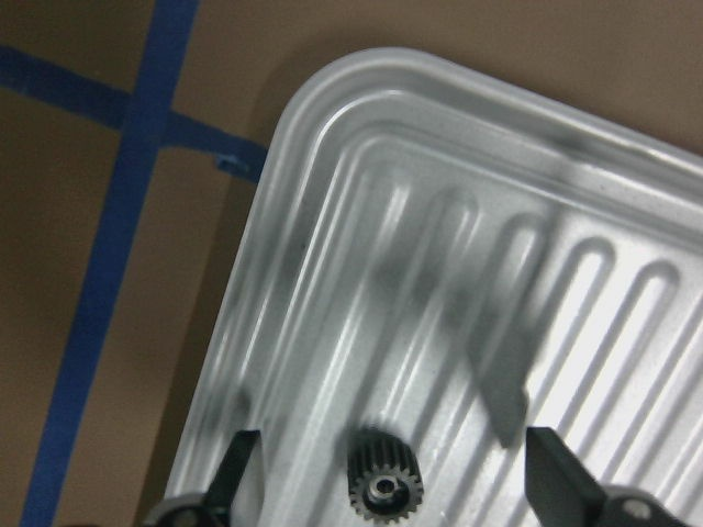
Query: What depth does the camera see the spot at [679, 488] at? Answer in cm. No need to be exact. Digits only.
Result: 16
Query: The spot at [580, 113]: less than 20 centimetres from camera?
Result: Yes
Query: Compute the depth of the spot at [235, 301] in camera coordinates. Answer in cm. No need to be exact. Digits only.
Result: 14
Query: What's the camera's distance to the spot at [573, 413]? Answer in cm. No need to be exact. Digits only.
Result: 15
